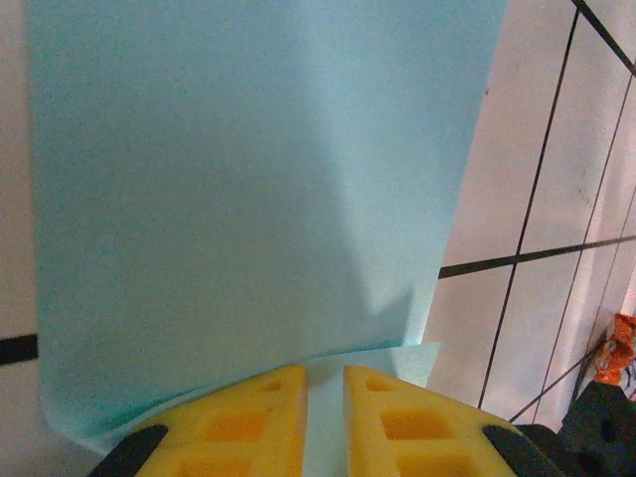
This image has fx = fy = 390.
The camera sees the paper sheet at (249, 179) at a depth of 7.2 centimeters.
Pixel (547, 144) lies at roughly 15.9 centimeters from the camera.
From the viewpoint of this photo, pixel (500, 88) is 12.3 centimeters away.
